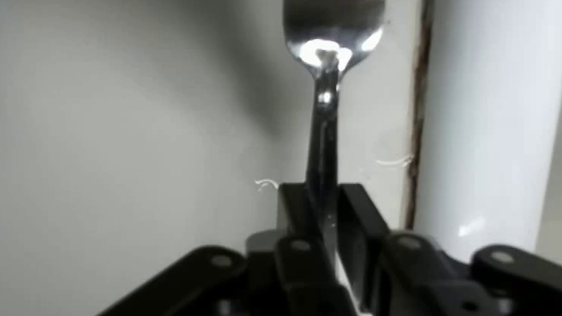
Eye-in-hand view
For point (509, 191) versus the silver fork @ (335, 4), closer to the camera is the silver fork @ (335, 4).
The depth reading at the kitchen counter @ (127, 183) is 197 millimetres.
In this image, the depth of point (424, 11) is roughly 186 millimetres.
